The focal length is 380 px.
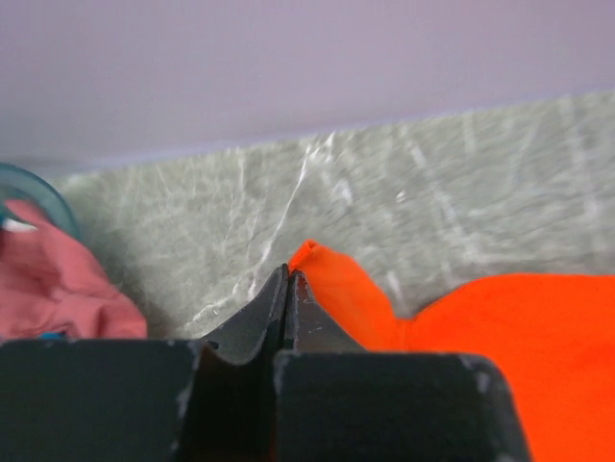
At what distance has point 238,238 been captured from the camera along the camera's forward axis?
37.3cm

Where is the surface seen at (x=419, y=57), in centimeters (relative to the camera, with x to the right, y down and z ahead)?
(10.7, -16.6, 35.2)

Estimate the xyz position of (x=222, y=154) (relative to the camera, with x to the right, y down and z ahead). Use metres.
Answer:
(-0.088, -0.083, 0.396)

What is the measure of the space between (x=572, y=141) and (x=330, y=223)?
341 mm

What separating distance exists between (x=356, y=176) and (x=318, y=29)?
0.16 m

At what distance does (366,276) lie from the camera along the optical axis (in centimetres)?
37.5

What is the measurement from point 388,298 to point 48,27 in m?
0.34

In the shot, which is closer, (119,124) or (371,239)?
(119,124)

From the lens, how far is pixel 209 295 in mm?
352

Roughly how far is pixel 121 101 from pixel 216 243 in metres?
0.15

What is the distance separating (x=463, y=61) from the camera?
376 millimetres

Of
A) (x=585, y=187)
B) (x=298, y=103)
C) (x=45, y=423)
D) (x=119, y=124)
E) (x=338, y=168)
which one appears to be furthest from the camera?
(x=585, y=187)

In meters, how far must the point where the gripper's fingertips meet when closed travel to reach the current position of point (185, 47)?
0.21

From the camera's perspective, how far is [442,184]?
42.6 cm

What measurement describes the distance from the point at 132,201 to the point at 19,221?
107 millimetres

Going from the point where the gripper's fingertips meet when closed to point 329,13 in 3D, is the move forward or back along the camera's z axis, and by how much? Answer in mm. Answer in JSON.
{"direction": "forward", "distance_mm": 126}

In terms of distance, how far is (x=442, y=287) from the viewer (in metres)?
0.39

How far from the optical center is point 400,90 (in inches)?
15.59

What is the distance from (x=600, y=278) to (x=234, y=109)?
0.43 m

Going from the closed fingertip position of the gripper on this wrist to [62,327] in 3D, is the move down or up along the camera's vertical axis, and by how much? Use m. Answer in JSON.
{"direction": "down", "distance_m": 0.041}

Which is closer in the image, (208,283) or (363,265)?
(208,283)

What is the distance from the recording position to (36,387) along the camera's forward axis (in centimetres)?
3.1

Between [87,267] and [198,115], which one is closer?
[87,267]

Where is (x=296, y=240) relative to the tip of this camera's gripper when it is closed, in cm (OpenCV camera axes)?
(-0.4, -1.1, 23.2)

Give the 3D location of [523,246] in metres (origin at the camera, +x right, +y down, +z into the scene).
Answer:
(0.243, 0.015, 0.418)

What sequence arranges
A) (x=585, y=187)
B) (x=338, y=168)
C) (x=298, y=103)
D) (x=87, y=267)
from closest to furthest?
(x=87, y=267), (x=298, y=103), (x=338, y=168), (x=585, y=187)

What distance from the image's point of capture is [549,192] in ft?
1.46
